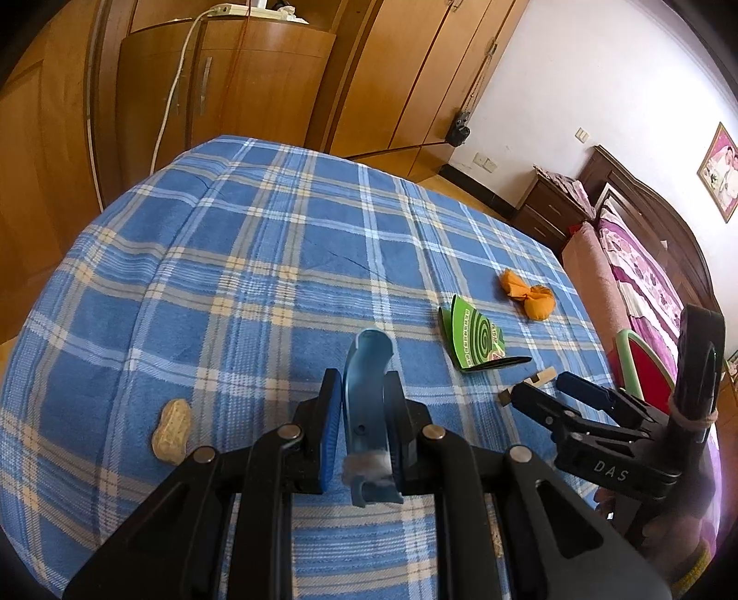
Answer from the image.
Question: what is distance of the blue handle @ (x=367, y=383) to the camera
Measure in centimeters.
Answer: 12.1

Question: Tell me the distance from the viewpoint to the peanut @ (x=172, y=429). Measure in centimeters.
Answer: 9.5

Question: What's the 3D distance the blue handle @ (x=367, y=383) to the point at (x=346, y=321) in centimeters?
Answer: 6.6

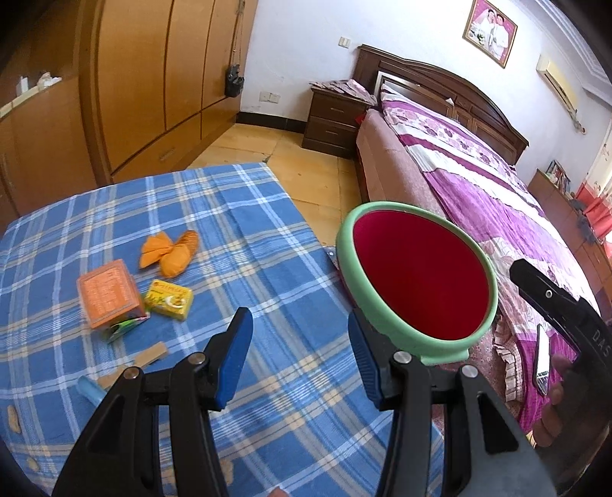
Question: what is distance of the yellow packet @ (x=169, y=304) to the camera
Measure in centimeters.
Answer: 18.0

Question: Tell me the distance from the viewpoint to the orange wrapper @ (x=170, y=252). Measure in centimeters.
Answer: 20.6

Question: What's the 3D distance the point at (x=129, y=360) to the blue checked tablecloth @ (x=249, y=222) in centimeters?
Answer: 21.1

